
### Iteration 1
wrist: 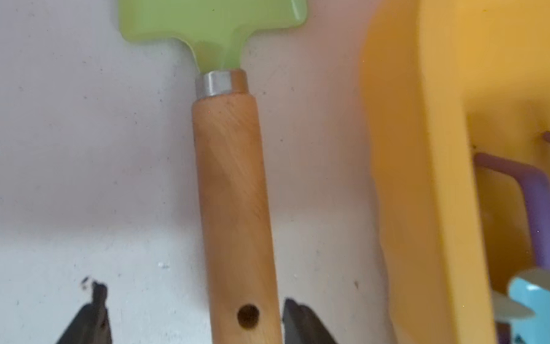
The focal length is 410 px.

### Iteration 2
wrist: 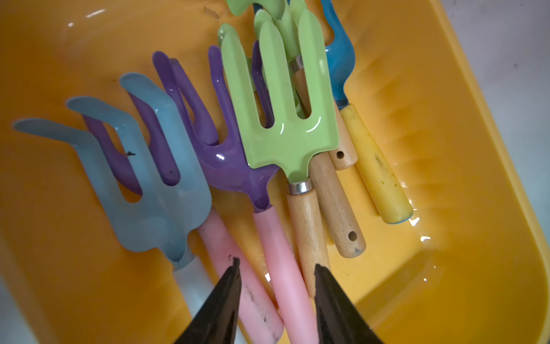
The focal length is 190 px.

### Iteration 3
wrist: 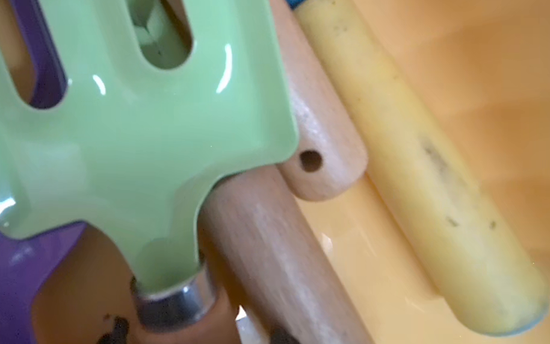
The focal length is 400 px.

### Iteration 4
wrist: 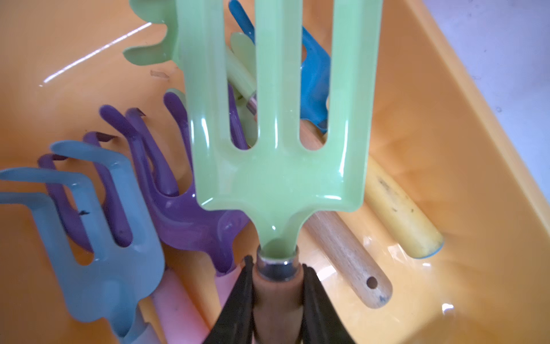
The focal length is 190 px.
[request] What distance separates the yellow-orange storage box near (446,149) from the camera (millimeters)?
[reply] 104
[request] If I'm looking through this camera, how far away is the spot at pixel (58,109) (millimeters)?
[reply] 143
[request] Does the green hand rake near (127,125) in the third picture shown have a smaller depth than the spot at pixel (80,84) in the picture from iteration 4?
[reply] Yes
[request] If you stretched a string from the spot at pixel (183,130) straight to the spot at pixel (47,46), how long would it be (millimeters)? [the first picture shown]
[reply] 58
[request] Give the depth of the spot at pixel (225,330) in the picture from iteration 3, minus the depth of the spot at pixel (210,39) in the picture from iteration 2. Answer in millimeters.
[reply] -77
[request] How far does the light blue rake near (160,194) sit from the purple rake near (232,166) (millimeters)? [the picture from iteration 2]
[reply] 49
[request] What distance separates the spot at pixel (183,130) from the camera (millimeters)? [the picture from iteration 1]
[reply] 148
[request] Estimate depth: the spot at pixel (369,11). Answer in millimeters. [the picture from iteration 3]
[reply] 123
